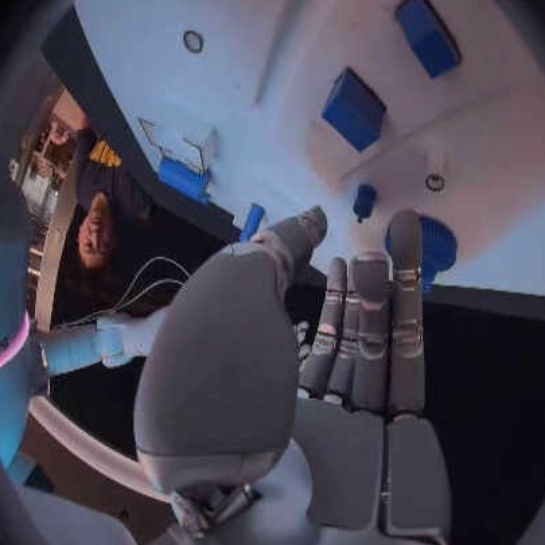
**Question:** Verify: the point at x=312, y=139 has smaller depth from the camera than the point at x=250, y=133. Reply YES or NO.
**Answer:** YES.

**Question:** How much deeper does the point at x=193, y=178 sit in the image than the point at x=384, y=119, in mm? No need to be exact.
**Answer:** 130

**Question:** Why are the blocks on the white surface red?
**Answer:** They aren't red; they're blue.

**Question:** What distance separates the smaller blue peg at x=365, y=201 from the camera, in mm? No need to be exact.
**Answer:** 106

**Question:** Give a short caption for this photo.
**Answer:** Grey robot hand near a white work surface

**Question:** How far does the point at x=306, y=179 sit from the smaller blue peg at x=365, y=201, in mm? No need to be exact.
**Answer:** 48

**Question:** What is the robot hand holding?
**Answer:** Nothing visible

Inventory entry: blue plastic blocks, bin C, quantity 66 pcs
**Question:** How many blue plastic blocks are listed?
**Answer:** The entry lists 66 pcs of blue plastic blocks.

